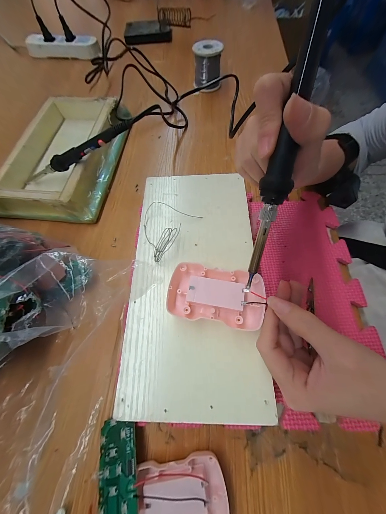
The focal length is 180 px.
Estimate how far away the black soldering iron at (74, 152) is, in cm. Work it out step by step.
Edge pixels: (28, 179), (131, 127)
Physical size across the line of sight ≈ 17.3 cm
Apparent size = √((131 - 28)² + (179 - 127)²) = 115 px
Distance from the camera = focal length · physical size / apparent size = 180 · 17.3 / 115 = 27.1 cm
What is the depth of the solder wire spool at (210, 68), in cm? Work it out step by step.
Edge pixels: (207, 39), (207, 92)
Physical size across the line of sight ≈ 11.4 cm
Apparent size = 92 - 39 = 53 px
Distance from the camera = focal length · physical size / apparent size = 180 · 11.4 / 53 = 38.7 cm
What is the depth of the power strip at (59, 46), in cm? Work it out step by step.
Edge pixels: (26, 45), (100, 48)
Physical size across the line of sight ≈ 19.9 cm
Apparent size = √((100 - 26)² + (48 - 45)²) = 74 px
Distance from the camera = focal length · physical size / apparent size = 180 · 19.9 / 74 = 48.4 cm
